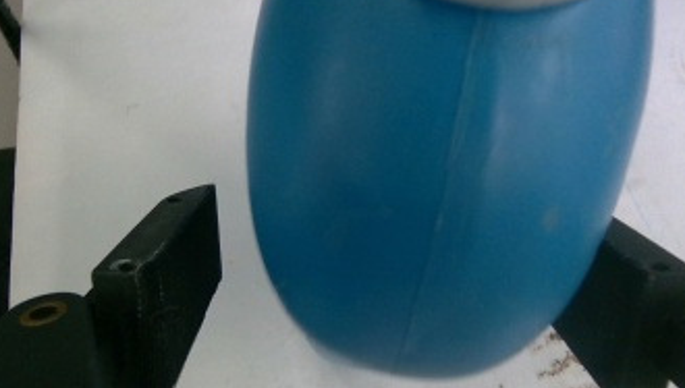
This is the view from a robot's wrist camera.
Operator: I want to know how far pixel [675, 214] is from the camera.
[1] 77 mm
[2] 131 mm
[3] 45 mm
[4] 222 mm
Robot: [4]
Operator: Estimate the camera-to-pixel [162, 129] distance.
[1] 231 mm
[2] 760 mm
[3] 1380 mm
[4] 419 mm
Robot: [1]
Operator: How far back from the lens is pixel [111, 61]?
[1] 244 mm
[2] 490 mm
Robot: [1]
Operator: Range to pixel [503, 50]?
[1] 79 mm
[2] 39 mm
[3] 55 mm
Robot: [3]
